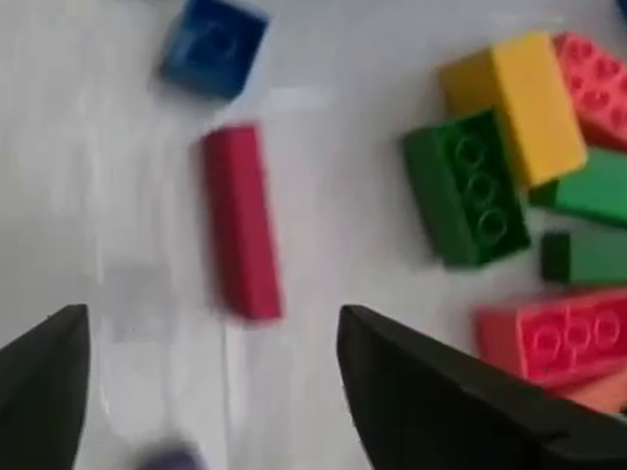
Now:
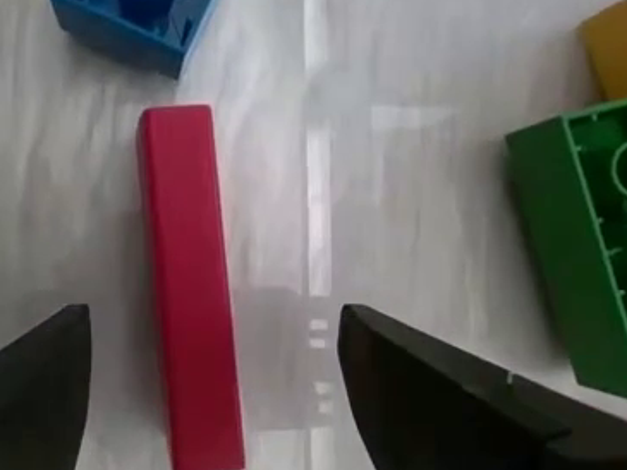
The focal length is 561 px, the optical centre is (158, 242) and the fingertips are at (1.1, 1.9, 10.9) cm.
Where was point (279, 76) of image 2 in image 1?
[276, 95]
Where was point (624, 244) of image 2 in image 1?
[464, 191]
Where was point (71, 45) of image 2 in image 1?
[161, 78]
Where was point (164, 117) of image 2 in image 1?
[235, 130]
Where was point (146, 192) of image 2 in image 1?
[214, 178]
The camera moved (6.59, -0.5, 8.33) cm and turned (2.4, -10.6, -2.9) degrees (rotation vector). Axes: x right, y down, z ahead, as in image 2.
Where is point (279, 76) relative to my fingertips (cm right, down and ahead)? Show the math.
Match in image 1: (276, 95)
Lens distortion: small
Without the rotation = (276, 95) rotated by (-2.4, 10.6, 2.9) degrees = (396, 121)
Shift in x = 396 - 279 = 117 px
Pixels from centre = 396 - 158 = 238 px
Depth = (focal length × move right - pixels from centre × move ahead) / shift = (561 × 6.59 - 238 × 8.33) / 117 = (3696.99 - 1982.54) / 117 = 1714.45 / 117 = 14.7 cm
Right of the camera = (x - centre x) × depth / focal length = (279 - 158) × 14.7 / 561 = 3.2 cm
Down from the camera = (y - centre y) × depth / focal length = (76 - 242) × 14.7 / 561 = -4.3 cm
From the fingertips = (right, down, depth) - fingertips = (3.2, -4.3, 14.7) - (1.1, 1.9, 10.9) = (2.1, -6.2, 3.8) cm
If I closed now, would that point be between the fingertips? no
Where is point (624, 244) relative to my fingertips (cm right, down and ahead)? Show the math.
Match in image 1: (464, 191)
Lens distortion: small
Without the rotation = (464, 191) rotated by (-2.4, 10.6, 2.9) degrees = (617, 230)
Shift in y = 230 - 244 = -14 px
Pixels from centre = 230 - 242 = -12 px
Depth = (focal length × move down - pixels from centre × move ahead) / shift = (561 × (-0.5) - (-12) × 8.33) / (-14) = (-280.5 - (-99.96)) / (-14) = -180.54 / (-14) = 12.9 cm
Right of the camera ≈ 10.9 cm
Down from the camera ≈ 0.0 cm
From the fingertips = (right, down, depth) - fingertips = (10.9, 0.0, 12.9) - (1.1, 1.9, 10.9) = (9.8, -1.9, 2.0) cm
If I closed now, would that point be between the fingertips? no
